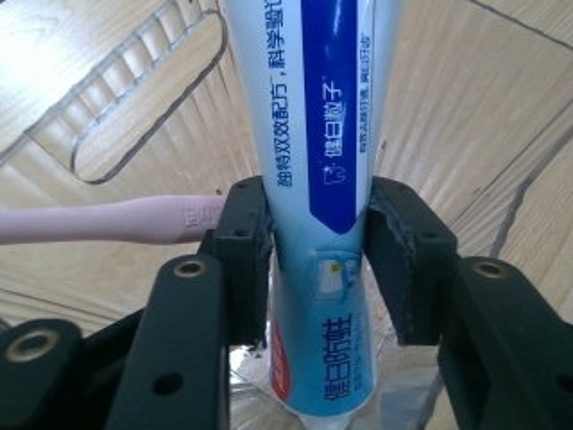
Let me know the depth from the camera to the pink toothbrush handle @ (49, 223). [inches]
2.8 inches
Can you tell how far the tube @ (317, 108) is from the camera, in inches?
2.9 inches
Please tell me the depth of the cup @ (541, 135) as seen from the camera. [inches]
7.9 inches
